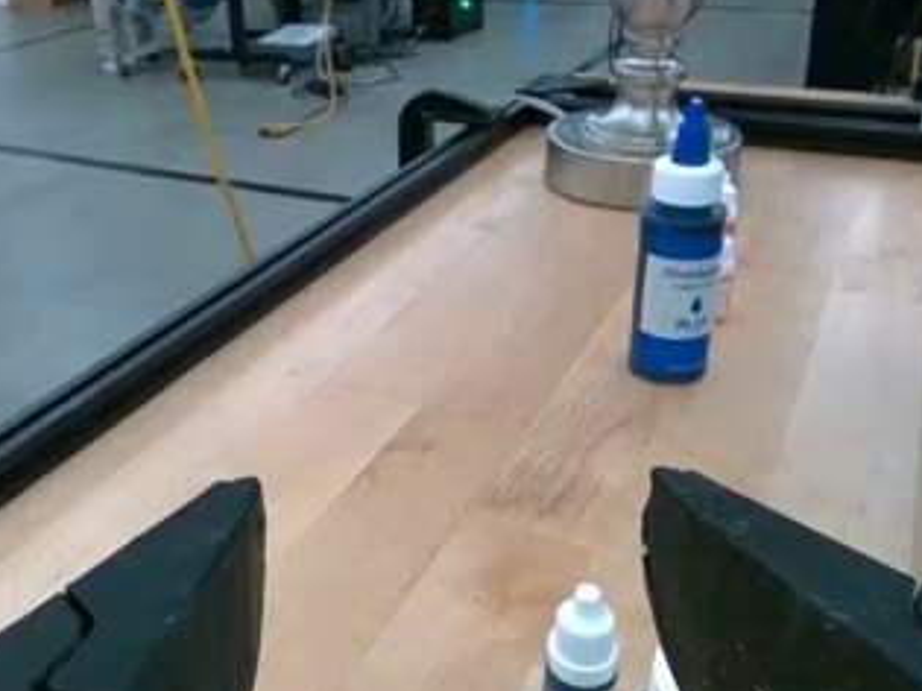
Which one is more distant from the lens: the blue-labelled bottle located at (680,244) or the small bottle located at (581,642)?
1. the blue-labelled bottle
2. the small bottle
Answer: 1
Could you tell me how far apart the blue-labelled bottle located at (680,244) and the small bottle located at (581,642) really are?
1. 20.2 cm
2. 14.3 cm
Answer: 1
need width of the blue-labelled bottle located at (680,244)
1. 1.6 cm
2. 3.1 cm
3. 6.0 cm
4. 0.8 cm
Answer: 2
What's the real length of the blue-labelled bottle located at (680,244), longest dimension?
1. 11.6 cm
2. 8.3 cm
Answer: 1
